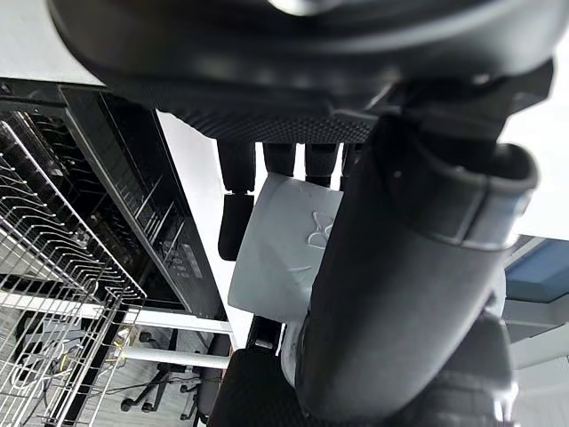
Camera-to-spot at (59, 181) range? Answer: 340mm
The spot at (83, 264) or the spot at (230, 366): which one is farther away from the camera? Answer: the spot at (83, 264)
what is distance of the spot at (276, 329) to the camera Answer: 125mm
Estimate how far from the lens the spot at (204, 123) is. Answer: 77mm
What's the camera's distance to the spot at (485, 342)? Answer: 72mm
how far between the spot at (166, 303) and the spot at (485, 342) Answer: 687mm
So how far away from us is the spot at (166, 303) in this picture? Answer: 633mm
